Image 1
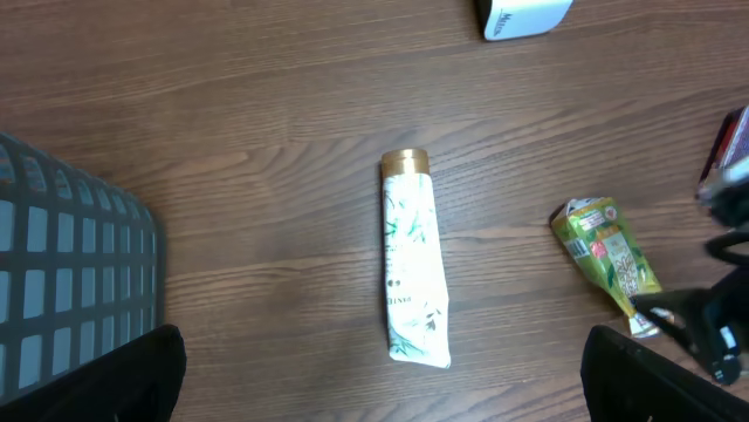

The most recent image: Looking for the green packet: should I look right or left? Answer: Right.
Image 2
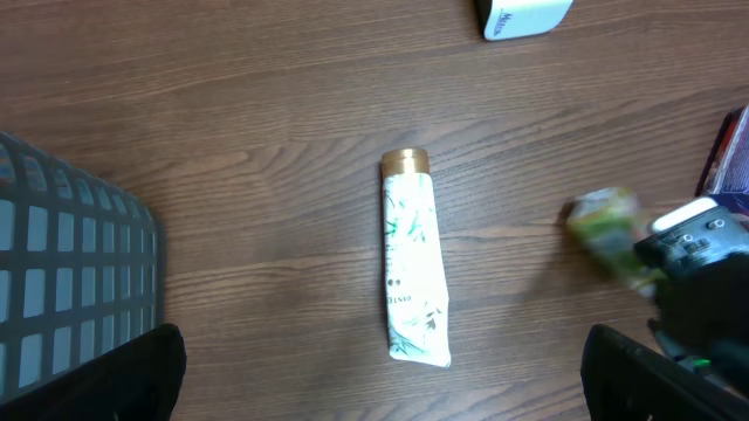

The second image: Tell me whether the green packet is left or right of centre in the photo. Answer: Right.
